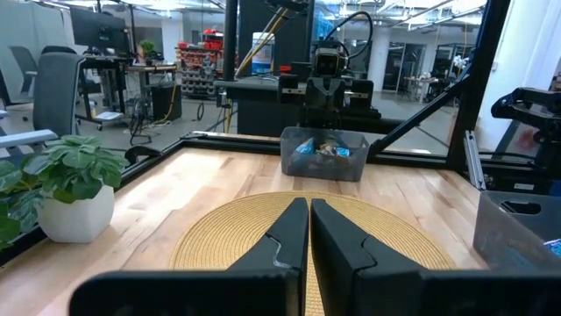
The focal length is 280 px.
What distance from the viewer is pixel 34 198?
0.343m

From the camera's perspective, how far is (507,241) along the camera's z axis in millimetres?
355

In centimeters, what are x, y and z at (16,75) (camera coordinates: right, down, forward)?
(-295.1, -94.5, 311.1)

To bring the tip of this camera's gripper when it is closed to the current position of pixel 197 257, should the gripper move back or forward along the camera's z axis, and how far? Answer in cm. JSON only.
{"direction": "forward", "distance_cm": 28.1}

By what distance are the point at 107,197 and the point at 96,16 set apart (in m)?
4.177

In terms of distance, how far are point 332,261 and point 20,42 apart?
4462 millimetres

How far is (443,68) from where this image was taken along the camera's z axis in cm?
410.1

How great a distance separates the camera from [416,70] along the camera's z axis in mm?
4086

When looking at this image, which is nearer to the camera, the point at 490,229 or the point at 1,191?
the point at 1,191

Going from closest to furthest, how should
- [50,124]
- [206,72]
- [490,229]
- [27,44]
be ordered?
[490,229] < [50,124] < [27,44] < [206,72]

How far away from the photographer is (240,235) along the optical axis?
43.9cm

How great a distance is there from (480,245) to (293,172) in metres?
0.392

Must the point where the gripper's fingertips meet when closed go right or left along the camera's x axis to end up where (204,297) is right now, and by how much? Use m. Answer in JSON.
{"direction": "left", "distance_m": 0.020}

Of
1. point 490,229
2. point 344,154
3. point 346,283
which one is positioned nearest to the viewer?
point 346,283

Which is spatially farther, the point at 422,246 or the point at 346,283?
the point at 422,246

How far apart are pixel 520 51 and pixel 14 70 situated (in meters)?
5.772

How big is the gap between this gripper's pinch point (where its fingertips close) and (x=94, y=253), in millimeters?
394

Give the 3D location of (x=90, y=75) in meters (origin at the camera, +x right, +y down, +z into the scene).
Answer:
(-2.612, -1.160, 3.817)

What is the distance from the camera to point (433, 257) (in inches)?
16.13

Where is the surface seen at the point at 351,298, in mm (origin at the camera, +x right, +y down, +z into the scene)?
(15, 30, 61)

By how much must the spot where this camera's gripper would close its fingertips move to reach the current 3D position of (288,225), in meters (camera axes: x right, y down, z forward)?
(-0.008, -0.001, -0.029)

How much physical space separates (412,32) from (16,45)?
4.838 m

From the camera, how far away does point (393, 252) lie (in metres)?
0.065

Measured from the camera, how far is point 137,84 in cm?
401.3

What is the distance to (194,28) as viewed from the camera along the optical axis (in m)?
4.289

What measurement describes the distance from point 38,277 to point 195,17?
15.230ft
